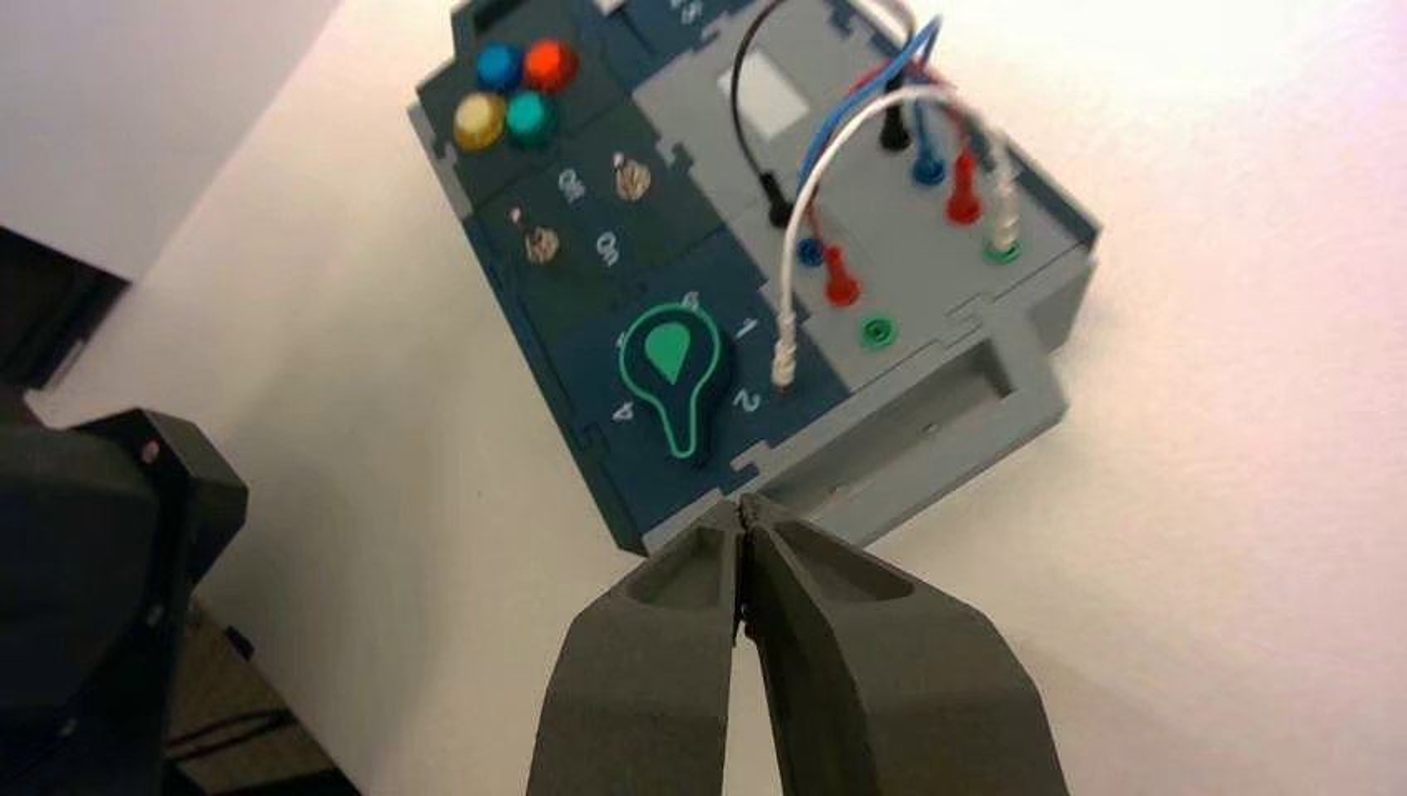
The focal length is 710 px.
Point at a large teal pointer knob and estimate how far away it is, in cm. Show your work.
Pixel: (676, 368)
Edges: (619, 363), (722, 394)
Size in pixels = √((722 - 619)² + (394 - 363)²) = 108 px
Real size ≈ 4.2 cm
Depth = focal length × real size / size in pixels = 710 × 4.2 / 108 = 27.6 cm
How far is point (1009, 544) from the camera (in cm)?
31.1
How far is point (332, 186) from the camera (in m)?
0.542
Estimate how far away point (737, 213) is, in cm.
30.9
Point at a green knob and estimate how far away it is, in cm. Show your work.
Pixel: (530, 106)
Edges: (530, 92), (530, 146)
Size in pixels = 146 - 92 = 54 px
Real size ≈ 2.9 cm
Depth = focal length × real size / size in pixels = 710 × 2.9 / 54 = 38.1 cm
